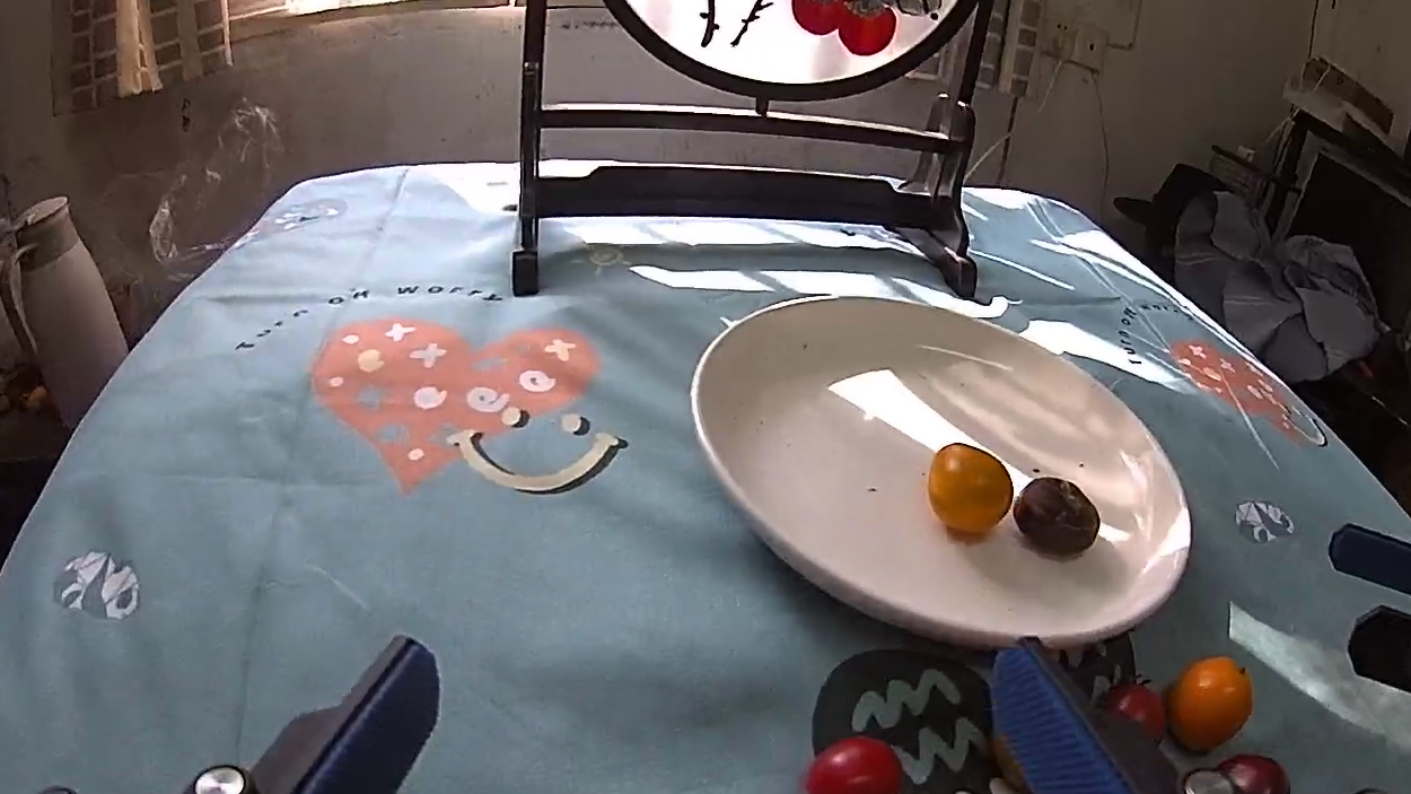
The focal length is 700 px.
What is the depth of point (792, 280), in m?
0.477
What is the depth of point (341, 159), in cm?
93.2
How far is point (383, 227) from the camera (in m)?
0.495
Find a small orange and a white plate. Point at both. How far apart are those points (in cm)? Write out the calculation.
Small orange: at (966, 485), depth ≈ 28.1 cm
White plate: at (822, 403), depth ≈ 36.3 cm
Difference in the image plane ≈ 6.3 cm
Depth difference = 36.3 − 28.1 = 8.2 cm
Total distance = √(difference in the image plane² + depth difference²) = √(6.3² + 8.2²) = 10.3 cm
